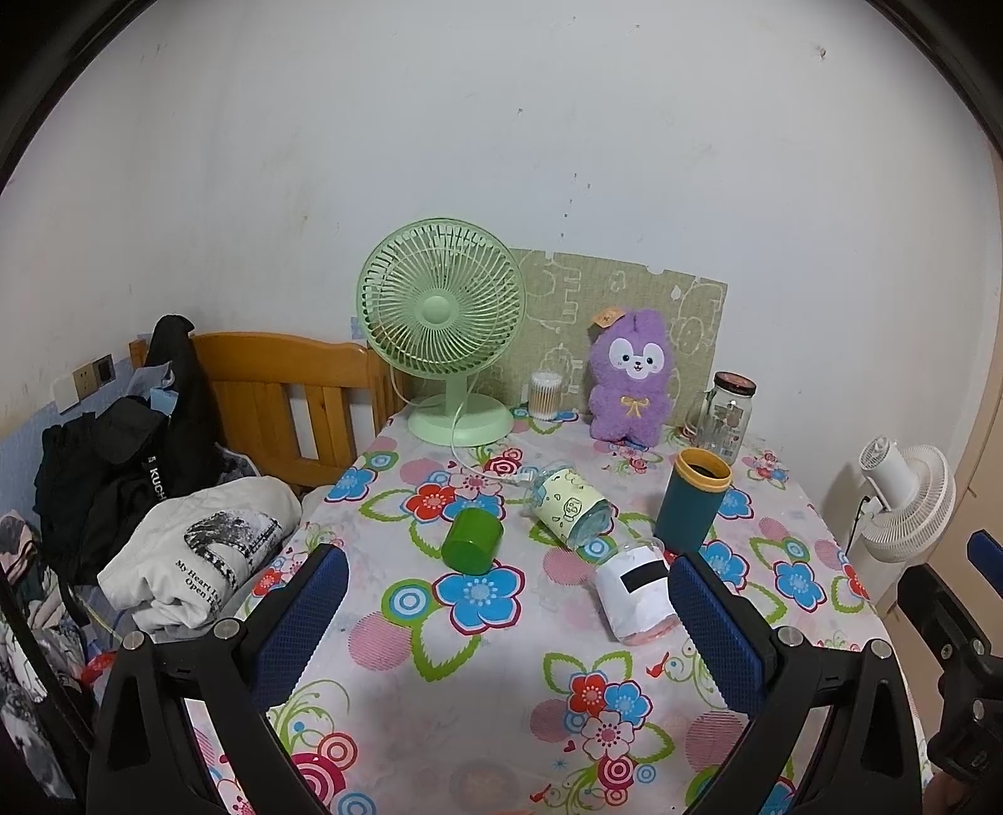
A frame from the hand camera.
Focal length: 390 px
**Question:** Judging by the image, how wide do you think the small green cup located at (471, 541) is?
**Answer:** 50 millimetres

**Question:** Based on this photo, what's the distance between the small green cup located at (471, 541) and the green desk fan located at (440, 298)?
**Answer:** 281 millimetres

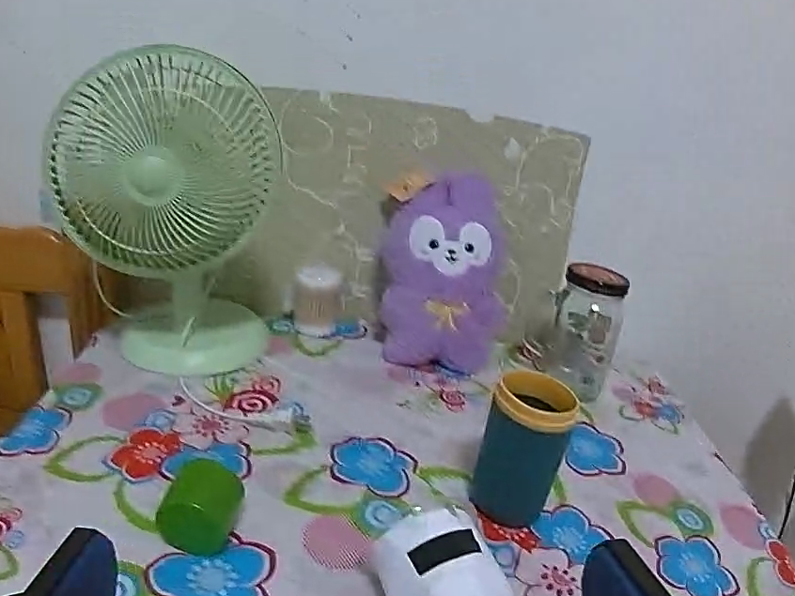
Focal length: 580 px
**Question:** Judging by the image, how wide do you think the purple plush toy is?
**Answer:** 123 millimetres

**Question:** Based on this photo, what's the distance between the cup located at (529, 421) and the purple plush toy located at (441, 248)?
**Answer:** 288 millimetres

